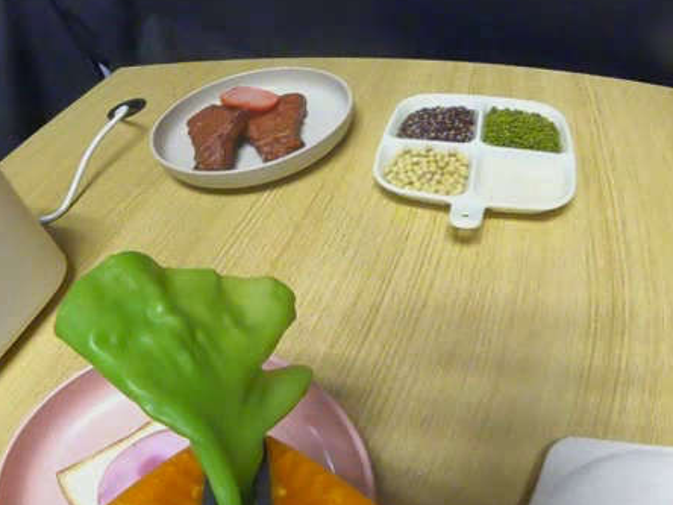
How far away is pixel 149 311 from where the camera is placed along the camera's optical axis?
12.4cm

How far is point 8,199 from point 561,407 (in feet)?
1.21

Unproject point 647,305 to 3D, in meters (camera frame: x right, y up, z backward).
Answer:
(0.199, -0.038, -0.268)

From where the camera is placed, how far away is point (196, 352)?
0.408 ft

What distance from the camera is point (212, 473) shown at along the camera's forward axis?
0.11 m

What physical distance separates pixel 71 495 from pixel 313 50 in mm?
771

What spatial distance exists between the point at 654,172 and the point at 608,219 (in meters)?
0.09

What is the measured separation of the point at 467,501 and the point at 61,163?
562 mm

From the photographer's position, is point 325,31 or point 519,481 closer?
point 519,481

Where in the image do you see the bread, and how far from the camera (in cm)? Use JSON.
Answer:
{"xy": [87, 475], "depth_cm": 19.8}

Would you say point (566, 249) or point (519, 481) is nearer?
point (519, 481)

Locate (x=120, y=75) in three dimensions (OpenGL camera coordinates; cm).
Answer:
(-34.2, 33.6, -71.0)

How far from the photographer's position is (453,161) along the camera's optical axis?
37.6 cm

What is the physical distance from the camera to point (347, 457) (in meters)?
0.21

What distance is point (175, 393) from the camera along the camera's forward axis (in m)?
0.11

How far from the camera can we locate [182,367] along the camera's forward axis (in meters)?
0.12

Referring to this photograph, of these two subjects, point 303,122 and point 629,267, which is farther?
point 303,122

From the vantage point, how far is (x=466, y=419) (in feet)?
0.79
